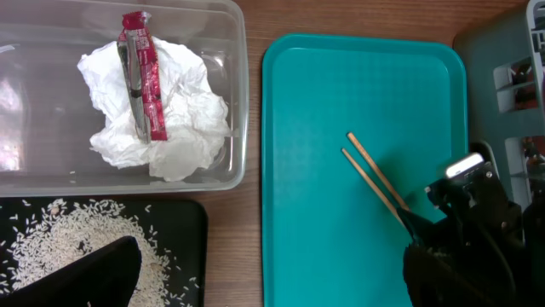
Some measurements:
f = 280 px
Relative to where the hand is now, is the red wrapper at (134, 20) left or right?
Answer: Left.
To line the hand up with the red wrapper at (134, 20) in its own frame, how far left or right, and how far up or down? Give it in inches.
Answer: 5.0 in to the left and 2.8 in up.
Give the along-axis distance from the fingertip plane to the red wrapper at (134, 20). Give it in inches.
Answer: Approx. 8.2 in.
